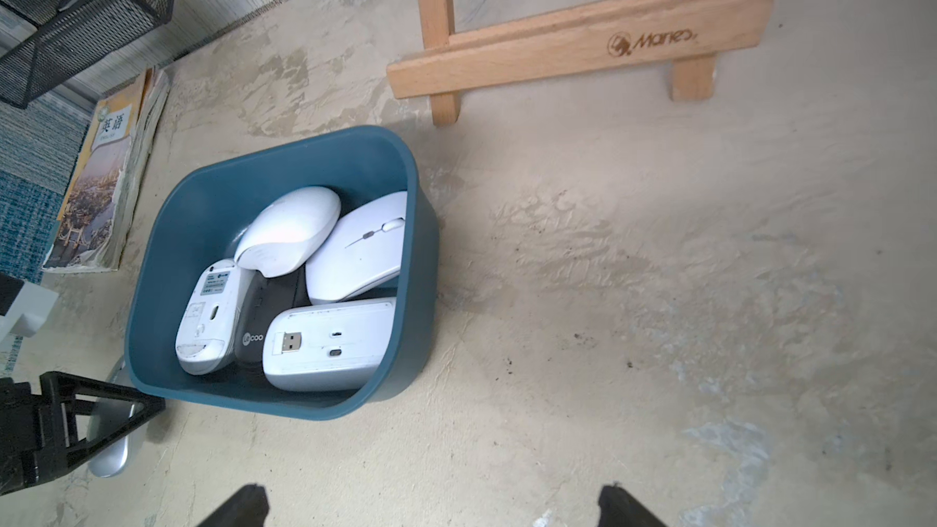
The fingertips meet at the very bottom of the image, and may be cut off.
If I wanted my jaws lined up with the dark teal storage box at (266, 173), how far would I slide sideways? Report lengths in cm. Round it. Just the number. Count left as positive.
13
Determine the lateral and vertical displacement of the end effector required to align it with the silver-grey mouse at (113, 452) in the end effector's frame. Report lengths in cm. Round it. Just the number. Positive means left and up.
(26, -14)
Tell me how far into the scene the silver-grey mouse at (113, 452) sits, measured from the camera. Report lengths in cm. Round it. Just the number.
29
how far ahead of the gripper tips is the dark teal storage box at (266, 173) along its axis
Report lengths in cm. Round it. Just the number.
22
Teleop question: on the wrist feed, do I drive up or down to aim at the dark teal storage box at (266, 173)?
up
